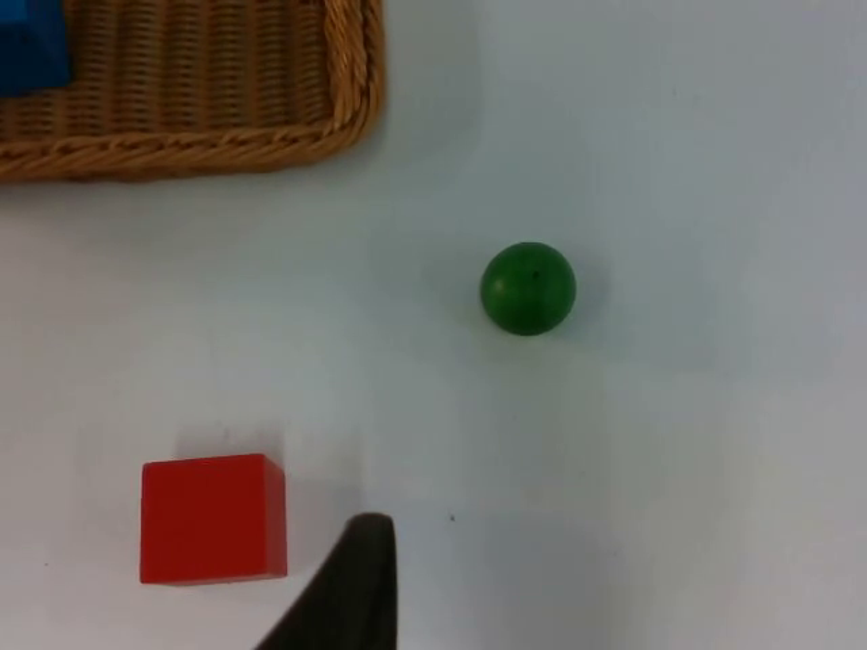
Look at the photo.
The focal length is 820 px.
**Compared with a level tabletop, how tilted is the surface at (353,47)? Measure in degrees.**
approximately 54 deg

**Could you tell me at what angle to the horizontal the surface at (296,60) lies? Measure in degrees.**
approximately 0 deg

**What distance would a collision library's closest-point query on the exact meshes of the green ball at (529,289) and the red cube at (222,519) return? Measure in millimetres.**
approximately 118 mm

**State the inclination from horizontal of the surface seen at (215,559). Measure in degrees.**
approximately 3 deg

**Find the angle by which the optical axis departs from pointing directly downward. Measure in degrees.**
approximately 20 deg

